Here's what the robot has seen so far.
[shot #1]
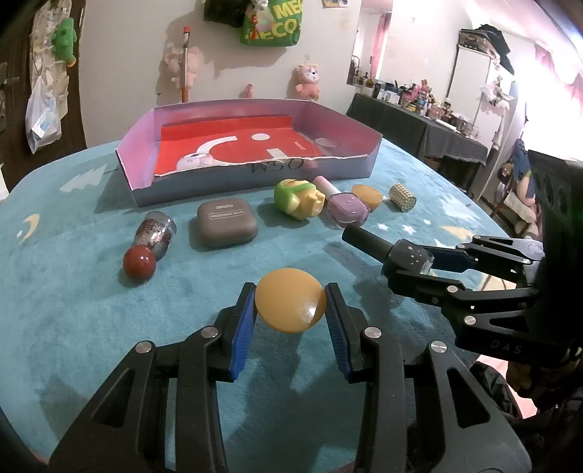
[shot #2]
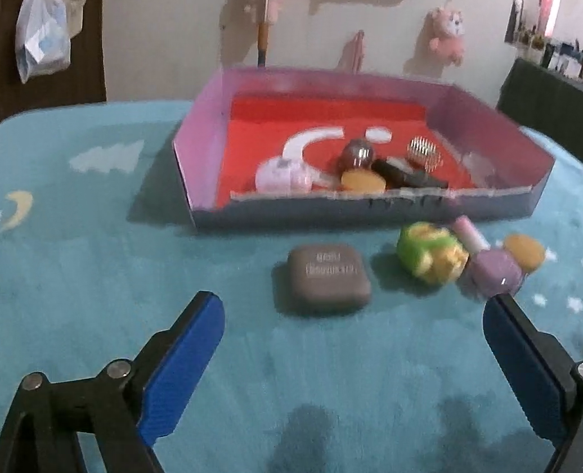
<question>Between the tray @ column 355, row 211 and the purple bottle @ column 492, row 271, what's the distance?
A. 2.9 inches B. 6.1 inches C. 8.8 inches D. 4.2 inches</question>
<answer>D</answer>
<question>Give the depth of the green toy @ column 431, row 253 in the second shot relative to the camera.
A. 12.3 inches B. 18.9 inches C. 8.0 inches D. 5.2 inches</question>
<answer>C</answer>
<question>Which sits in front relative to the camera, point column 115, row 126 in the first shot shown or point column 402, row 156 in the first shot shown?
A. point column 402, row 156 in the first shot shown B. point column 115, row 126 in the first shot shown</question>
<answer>A</answer>
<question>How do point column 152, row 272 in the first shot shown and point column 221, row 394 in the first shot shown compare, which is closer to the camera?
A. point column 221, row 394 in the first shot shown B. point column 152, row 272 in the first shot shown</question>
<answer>A</answer>
